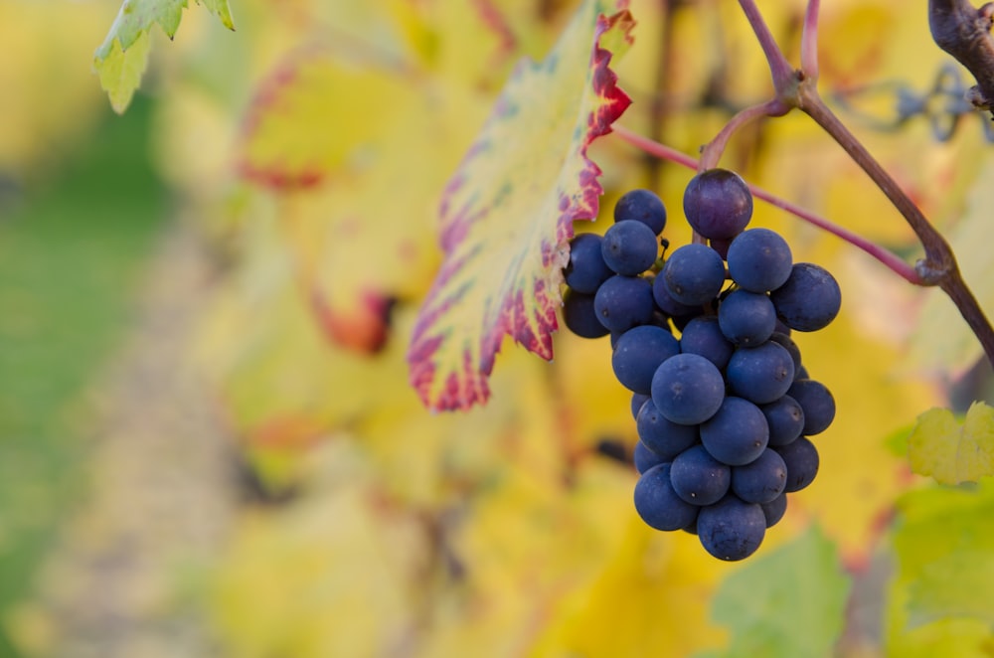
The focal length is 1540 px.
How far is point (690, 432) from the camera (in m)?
0.282
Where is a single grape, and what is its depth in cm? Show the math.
Position in the image: (688, 389)
Opposite edges: (652, 385), (724, 394)
Apparent size = √((724 − 652)² + (394 − 385)²) = 73 px
Real size ≈ 1.3 cm
Depth = focal length × real size / apparent size = 1540 × 1.3 / 73 = 27.4 cm
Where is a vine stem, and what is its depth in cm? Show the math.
Position in the image: (779, 204)
Opposite edges: (612, 126), (922, 281)
Apparent size = √((922 − 612)² + (281 − 126)²) = 347 px
Real size ≈ 6.7 cm
Depth = focal length × real size / apparent size = 1540 × 6.7 / 347 = 29.7 cm
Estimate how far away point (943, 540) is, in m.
0.351
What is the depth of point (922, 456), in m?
0.300
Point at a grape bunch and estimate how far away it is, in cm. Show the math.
Position in the image: (716, 360)
Opposite edges: (653, 193), (751, 551)
Apparent size = √((751 − 653)² + (551 − 193)²) = 371 px
Real size ≈ 6.8 cm
Depth = focal length × real size / apparent size = 1540 × 6.8 / 371 = 28.2 cm
